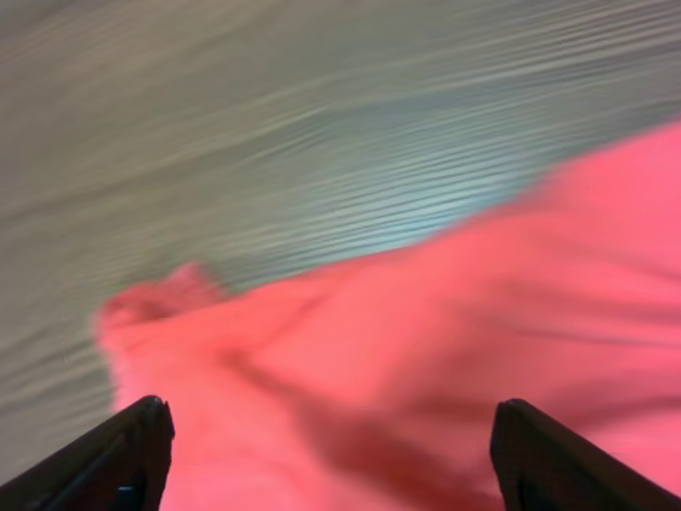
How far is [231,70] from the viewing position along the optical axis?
31.2cm

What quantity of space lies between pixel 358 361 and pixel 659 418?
6.08 inches

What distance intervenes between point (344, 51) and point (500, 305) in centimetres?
18.6

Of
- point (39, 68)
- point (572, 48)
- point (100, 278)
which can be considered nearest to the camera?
point (572, 48)

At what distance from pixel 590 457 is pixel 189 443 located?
0.862 feet

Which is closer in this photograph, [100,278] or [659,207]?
[659,207]

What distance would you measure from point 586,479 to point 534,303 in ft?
0.665

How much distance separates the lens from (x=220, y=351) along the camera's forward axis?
26.4cm

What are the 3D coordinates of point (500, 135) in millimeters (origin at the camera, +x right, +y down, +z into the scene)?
(93, -70, 269)

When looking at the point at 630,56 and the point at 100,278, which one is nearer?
the point at 630,56

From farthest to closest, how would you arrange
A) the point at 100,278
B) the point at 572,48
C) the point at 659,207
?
the point at 100,278 > the point at 572,48 > the point at 659,207

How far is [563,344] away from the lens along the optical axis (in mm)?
246

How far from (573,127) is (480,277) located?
100 mm

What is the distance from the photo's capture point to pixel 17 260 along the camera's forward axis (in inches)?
12.85

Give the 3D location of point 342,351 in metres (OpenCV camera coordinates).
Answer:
(0.001, 0.054, 0.258)

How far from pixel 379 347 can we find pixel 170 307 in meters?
0.131

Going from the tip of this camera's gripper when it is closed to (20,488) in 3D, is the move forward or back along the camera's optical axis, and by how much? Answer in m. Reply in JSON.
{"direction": "back", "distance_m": 0.038}

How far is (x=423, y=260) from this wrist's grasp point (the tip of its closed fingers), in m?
0.177

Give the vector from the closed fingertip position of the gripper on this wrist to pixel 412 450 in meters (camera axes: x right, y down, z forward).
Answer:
(0.041, 0.072, 0.157)

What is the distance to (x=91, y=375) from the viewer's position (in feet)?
0.988

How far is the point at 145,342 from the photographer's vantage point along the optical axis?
275 millimetres

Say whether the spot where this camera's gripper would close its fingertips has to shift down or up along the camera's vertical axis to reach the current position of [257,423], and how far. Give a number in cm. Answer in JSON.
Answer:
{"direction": "down", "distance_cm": 6.4}

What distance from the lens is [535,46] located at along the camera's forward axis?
272 millimetres

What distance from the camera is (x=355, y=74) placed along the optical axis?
0.293 m

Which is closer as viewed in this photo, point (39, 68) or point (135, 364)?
point (135, 364)

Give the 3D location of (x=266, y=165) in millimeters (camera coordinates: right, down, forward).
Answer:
(-48, -58, 297)

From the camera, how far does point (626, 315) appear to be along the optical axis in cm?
24.2
